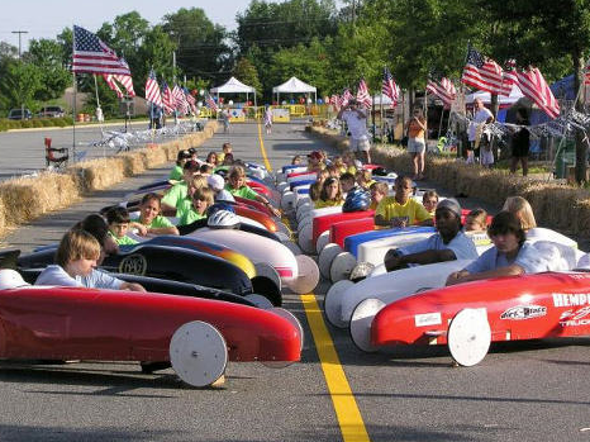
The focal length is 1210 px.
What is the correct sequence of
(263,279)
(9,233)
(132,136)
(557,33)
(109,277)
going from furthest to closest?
1. (132,136)
2. (557,33)
3. (9,233)
4. (263,279)
5. (109,277)

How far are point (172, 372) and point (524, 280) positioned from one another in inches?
98.0

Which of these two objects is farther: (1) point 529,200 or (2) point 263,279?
(1) point 529,200

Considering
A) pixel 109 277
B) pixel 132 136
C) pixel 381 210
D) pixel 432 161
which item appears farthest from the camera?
pixel 132 136

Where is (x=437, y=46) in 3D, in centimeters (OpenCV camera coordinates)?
(464, -569, 3935)

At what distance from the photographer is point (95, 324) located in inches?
294

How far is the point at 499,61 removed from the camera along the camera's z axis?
2479 centimetres

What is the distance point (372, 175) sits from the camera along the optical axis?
21.2m

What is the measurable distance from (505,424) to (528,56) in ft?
60.6

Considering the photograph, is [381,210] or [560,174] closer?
[381,210]

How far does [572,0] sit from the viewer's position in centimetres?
2322

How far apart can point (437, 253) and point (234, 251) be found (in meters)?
2.03

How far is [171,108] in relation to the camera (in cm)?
5529

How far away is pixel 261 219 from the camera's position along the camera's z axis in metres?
14.6

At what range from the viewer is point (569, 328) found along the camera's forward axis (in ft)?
27.7

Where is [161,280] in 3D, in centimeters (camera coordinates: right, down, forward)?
(-92, 41, 836)

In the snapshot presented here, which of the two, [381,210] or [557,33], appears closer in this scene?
[381,210]

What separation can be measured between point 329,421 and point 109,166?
2376cm

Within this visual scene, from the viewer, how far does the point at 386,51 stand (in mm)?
50554

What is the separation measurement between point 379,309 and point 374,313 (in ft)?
0.25

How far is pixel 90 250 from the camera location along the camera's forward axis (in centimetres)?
797

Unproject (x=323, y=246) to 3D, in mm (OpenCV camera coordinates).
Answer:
(327, 291, 13928)

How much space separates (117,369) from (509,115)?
90.8 feet
